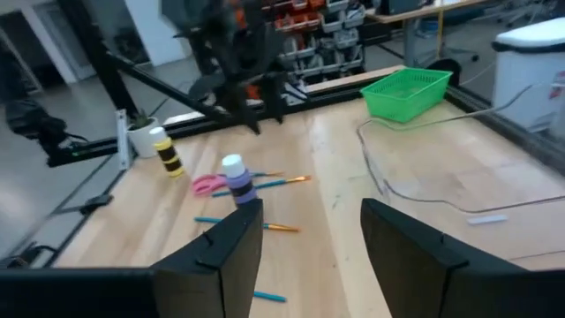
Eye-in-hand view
Prompt: how far left-right is the purple bottle seen at (236, 180) relative to the hand
(1) 7.3 centimetres to the left
(2) 7.3 centimetres to the right
Response: (1) 7.3 centimetres to the left

Prompt: What's the forward offset of the purple bottle seen at (236, 180) from the fingertips along the tool axis?
(1) 24.5 centimetres
(2) 103.5 centimetres
(3) 64.0 centimetres
(4) 39.6 centimetres
Response: (1) 24.5 centimetres

